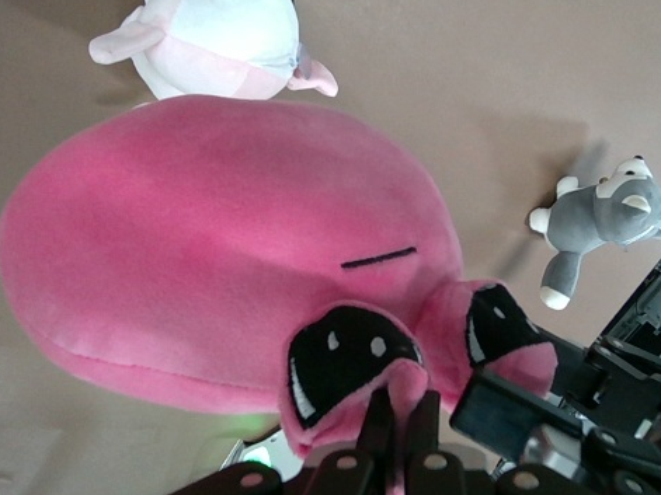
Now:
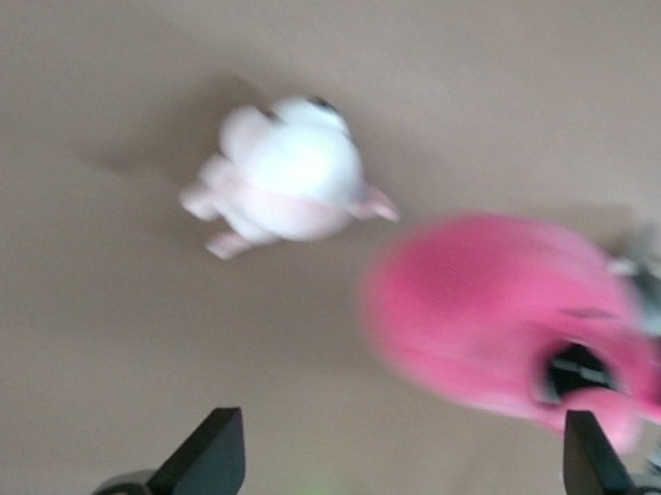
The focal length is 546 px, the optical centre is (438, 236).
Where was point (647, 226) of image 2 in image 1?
[597, 145]
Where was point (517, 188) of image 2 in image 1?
[471, 87]
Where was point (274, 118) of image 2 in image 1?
out of view
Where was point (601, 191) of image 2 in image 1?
[556, 102]
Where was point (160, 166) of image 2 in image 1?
[60, 2]
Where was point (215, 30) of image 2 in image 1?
out of view
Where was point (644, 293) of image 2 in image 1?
[587, 211]
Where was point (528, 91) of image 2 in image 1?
out of view
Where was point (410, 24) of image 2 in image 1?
out of view
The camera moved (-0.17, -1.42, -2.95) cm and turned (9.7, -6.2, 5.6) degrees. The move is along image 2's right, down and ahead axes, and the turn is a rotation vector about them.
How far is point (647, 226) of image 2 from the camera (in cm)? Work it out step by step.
Match in image 1: (597, 145)
Lens distortion: small
With the camera's turn undone = (597, 145) rotated by (-9.7, 6.2, -5.6) degrees = (655, 218)
Disparity in x = 655 - 647 = 8 px, too small to triangulate
Depth by eye ~ 91.1 cm
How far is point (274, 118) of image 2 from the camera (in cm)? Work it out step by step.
Match in image 1: out of view, so can't triangulate
Depth by eye ~ 42.3 cm
